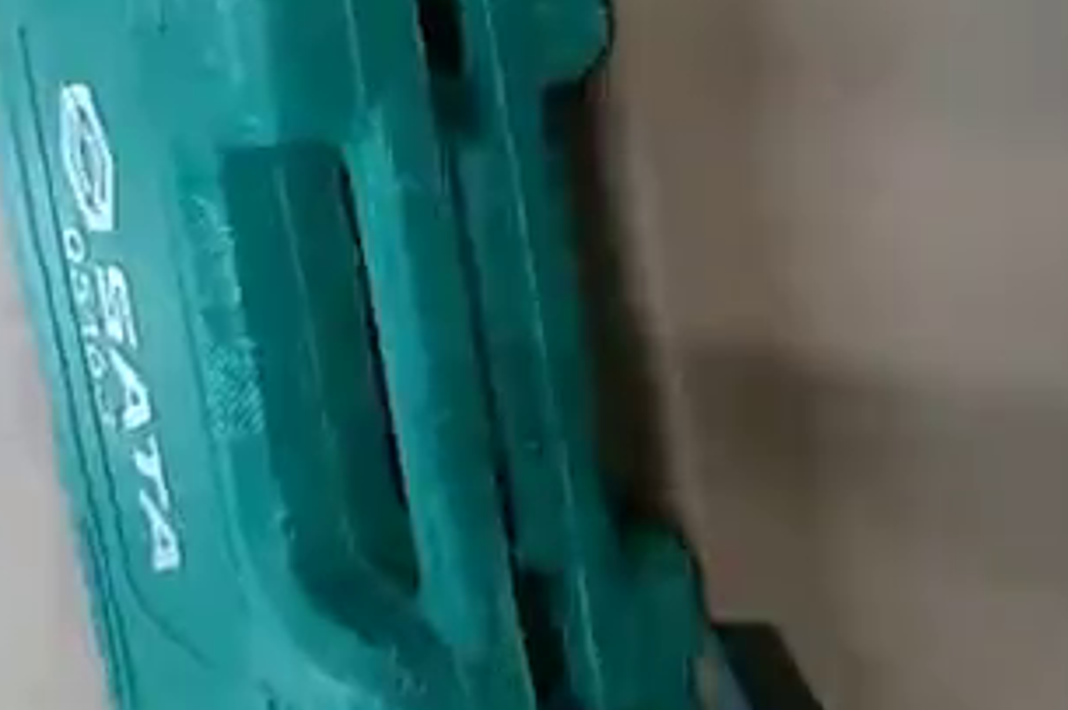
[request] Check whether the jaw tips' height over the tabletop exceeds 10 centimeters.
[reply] yes
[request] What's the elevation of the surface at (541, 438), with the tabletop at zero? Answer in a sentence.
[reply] It's 4.3 centimeters up.
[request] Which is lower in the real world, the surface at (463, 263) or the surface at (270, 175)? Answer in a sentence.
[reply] The surface at (463, 263) is lower.
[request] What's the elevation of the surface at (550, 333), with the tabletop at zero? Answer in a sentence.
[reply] It's 3.8 centimeters up.
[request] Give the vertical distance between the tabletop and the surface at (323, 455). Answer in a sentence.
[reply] It's 7.4 centimeters up.
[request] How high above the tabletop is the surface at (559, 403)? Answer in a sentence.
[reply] Its height is 3.9 centimeters.
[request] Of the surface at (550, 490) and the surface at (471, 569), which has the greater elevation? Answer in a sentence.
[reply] The surface at (471, 569) is higher.
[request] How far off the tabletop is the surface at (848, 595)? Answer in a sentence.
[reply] Its height is 0.0 centimeters.
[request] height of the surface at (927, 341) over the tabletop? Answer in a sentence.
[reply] Its height is 0.0 centimeters.
